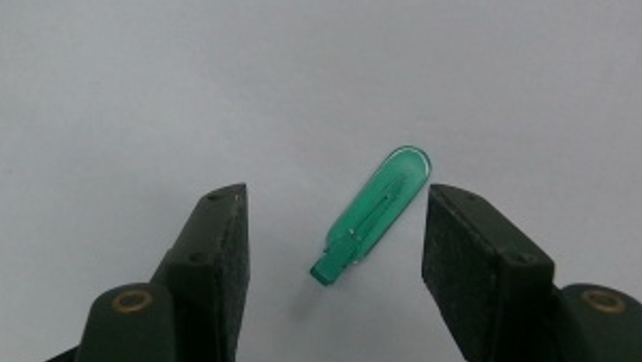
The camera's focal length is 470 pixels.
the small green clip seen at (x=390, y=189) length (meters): 0.053
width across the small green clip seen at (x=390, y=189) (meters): 0.015
